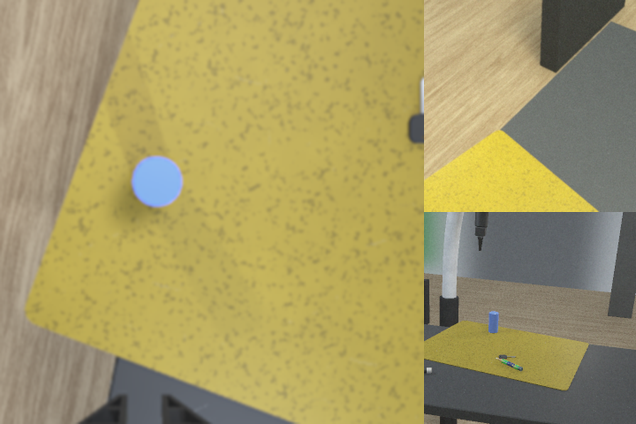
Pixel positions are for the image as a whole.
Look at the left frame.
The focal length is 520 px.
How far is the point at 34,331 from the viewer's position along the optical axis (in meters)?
1.140

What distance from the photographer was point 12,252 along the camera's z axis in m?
1.114

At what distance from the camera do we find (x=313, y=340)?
1.567ft

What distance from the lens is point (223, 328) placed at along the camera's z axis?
1.525ft

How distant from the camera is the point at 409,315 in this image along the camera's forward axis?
0.488m

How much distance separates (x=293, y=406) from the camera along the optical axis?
0.482 metres
